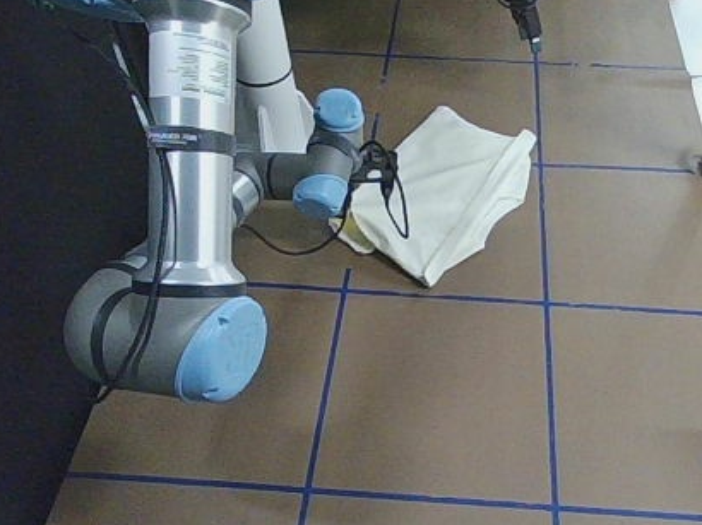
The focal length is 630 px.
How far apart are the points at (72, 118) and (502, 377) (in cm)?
84.9
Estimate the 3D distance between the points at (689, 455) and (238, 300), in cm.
78.7
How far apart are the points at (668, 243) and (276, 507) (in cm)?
92.8
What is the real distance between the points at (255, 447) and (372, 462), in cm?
19.8
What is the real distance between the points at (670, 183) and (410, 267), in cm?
63.7
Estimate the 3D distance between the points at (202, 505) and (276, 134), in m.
0.785
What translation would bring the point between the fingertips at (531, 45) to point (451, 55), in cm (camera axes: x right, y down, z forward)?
-17.5, -8.2, 25.8
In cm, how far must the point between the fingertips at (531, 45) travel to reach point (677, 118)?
41.6
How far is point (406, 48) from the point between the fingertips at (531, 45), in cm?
41.8
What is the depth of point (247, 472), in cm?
103.7
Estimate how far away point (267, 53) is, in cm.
122.3
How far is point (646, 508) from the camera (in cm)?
100.3
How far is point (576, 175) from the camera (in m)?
1.446
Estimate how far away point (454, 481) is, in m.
1.028
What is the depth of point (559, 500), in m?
1.009
